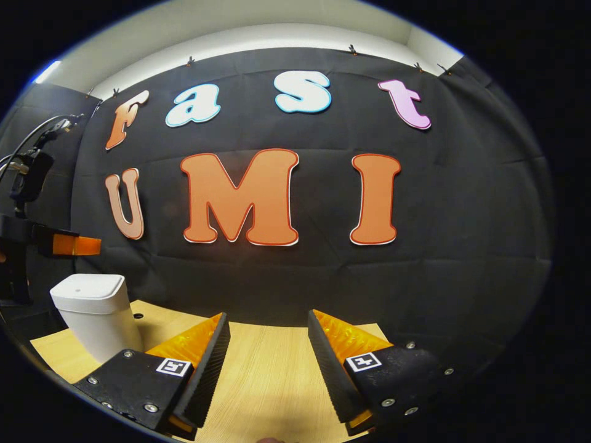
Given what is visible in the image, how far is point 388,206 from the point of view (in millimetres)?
504

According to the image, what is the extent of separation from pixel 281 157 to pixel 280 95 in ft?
0.888

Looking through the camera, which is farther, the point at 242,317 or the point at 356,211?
the point at 242,317

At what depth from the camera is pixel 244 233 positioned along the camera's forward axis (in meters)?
0.507

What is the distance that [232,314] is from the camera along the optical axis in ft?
1.876

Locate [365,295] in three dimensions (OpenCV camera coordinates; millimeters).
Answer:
(225, 249, 540)

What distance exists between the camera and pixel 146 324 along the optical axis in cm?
44.6

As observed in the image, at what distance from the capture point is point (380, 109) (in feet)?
1.643

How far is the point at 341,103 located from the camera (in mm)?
502

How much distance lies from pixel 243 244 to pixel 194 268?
0.198 metres

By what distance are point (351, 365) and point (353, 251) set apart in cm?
47.0

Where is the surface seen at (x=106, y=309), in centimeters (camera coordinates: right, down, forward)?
(-38.1, 21.3, 22.3)

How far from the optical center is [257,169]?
492mm

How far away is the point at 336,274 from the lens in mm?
528

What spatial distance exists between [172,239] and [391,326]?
832mm

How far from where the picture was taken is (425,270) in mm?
526

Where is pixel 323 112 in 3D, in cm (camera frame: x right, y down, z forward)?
(9.9, -36.4, 50.1)

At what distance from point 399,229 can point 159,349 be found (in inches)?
22.96

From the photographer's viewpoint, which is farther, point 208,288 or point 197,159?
point 208,288

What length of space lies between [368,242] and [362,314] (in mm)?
280
